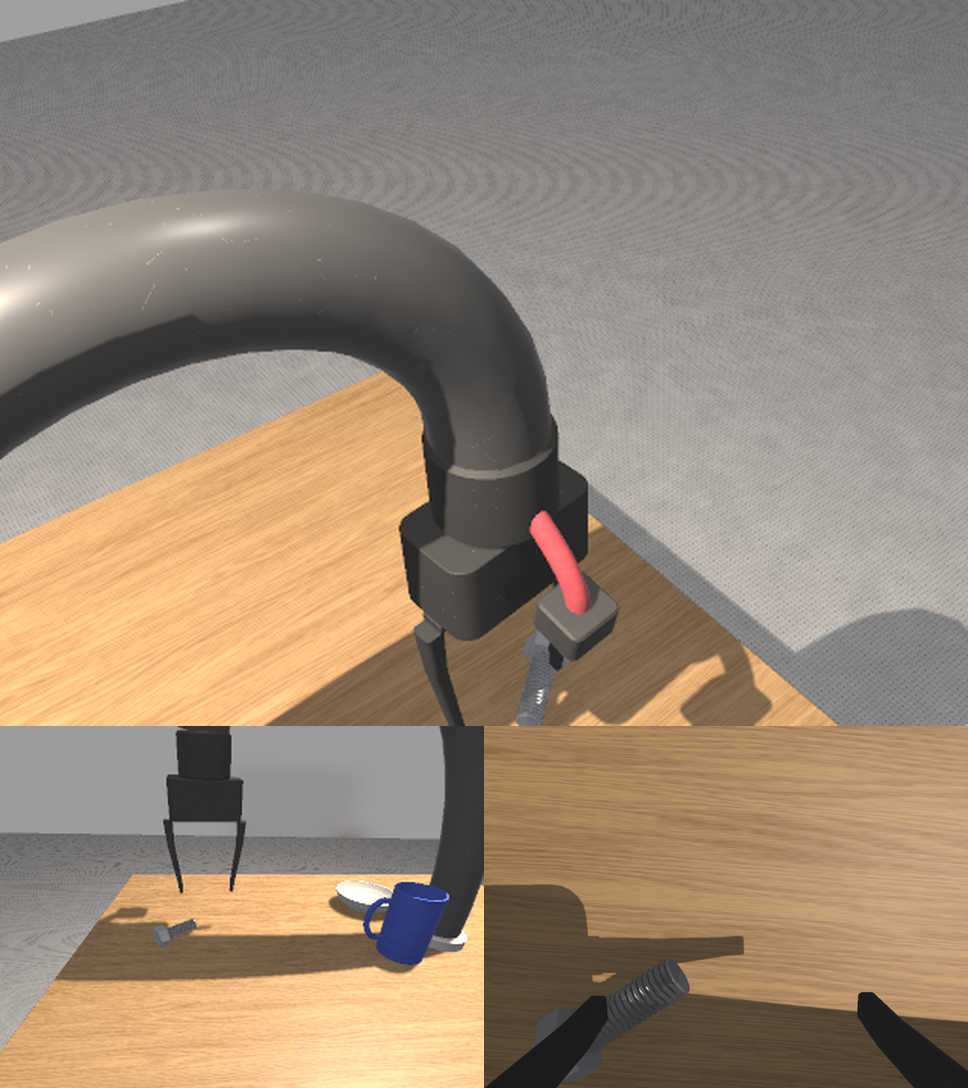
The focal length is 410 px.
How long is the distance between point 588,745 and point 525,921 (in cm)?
9.2

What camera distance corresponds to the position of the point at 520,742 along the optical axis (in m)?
0.197

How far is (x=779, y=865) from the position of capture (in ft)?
0.667

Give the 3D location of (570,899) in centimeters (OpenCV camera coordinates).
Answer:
(-7.8, -0.4, 20.8)

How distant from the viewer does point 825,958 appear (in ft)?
0.689

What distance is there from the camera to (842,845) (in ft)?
0.660

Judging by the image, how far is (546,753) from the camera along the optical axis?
19.7 cm

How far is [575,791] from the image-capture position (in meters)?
0.200

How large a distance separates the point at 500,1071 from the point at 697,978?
0.387 ft

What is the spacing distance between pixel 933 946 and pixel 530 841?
208mm

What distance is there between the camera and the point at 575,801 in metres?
0.200

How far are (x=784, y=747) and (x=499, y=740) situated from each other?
135mm

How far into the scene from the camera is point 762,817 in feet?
0.656

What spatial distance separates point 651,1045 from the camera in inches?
8.62

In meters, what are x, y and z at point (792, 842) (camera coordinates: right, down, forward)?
(0.032, -0.032, 0.201)

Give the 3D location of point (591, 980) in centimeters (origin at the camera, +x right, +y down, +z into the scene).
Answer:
(-7.0, 3.8, 21.4)
